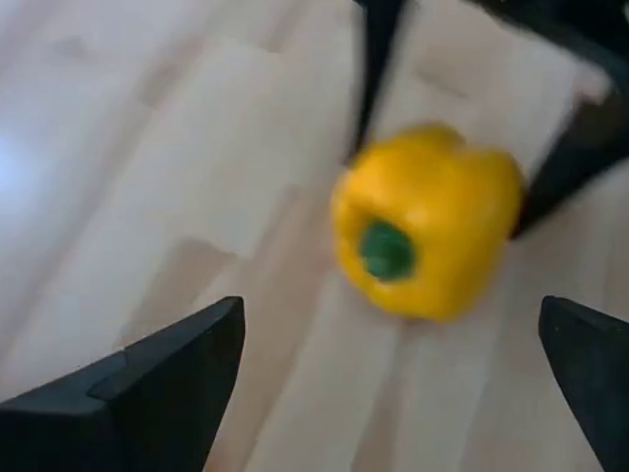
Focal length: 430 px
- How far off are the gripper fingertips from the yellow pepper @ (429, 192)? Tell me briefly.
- About 8.2 centimetres from the yellow pepper @ (429, 192).
